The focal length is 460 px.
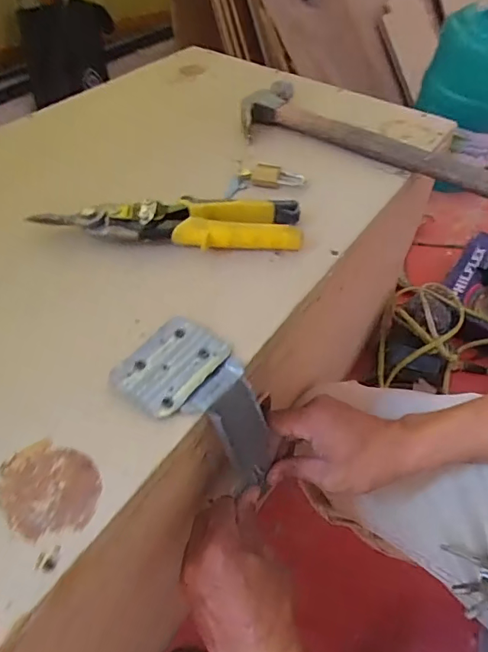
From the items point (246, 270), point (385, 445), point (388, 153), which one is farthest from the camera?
point (388, 153)

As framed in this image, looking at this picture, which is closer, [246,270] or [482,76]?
[246,270]

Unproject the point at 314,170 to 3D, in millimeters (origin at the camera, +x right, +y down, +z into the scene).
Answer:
(86, -188, 555)

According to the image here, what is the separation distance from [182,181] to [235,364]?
0.477 metres

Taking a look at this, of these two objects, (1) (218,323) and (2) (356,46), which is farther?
(2) (356,46)

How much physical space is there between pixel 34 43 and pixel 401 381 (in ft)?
3.792

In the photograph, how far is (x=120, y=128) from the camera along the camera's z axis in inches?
26.81

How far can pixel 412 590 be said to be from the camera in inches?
23.89

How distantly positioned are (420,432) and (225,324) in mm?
194

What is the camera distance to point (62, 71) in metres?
1.186

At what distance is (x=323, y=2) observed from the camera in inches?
42.49

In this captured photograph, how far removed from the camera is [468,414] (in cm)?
36.6

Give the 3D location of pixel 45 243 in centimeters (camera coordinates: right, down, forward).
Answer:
(-18.0, -7.5, 41.8)

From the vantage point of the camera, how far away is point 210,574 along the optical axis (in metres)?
0.314

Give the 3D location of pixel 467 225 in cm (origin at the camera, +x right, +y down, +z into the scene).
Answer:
(55.4, -24.8, 113.9)

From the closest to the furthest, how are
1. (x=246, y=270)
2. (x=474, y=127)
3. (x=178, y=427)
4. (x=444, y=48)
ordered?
(x=178, y=427) → (x=246, y=270) → (x=444, y=48) → (x=474, y=127)

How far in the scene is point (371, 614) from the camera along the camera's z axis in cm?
58.0

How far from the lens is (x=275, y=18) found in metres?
1.039

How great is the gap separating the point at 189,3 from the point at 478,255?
93.9cm

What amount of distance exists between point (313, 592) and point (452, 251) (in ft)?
2.722

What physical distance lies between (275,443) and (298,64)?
104.2 centimetres

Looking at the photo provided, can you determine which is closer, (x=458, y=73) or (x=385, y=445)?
(x=385, y=445)

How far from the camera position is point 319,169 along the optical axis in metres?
0.554
